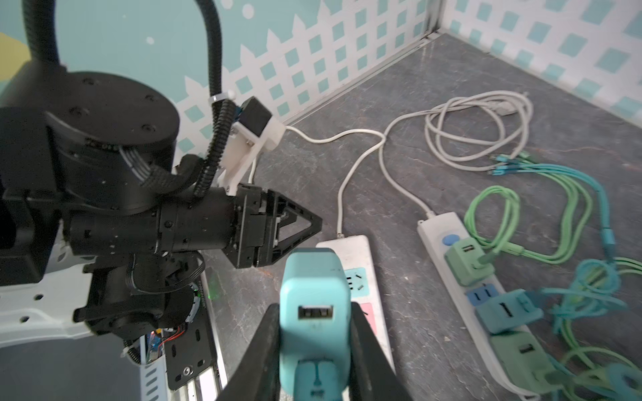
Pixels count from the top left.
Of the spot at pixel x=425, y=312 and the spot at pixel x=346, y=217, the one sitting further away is the spot at pixel x=346, y=217.
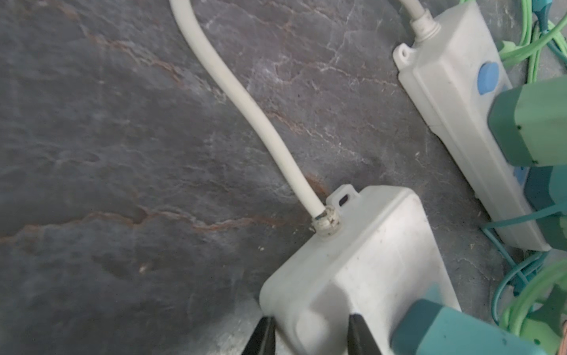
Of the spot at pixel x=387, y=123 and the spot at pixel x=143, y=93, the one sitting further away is the spot at pixel x=387, y=123.
